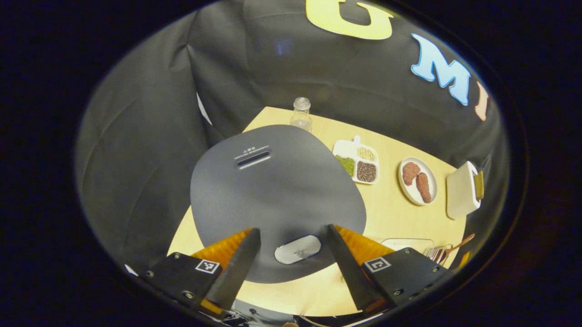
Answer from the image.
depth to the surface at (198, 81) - 48.6 cm
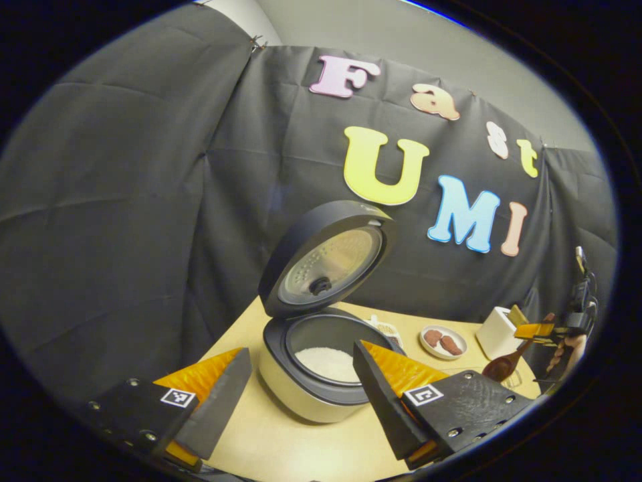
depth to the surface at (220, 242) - 80.2 cm
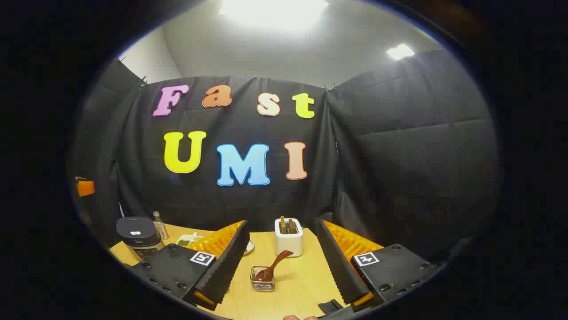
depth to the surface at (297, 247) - 52.0 cm
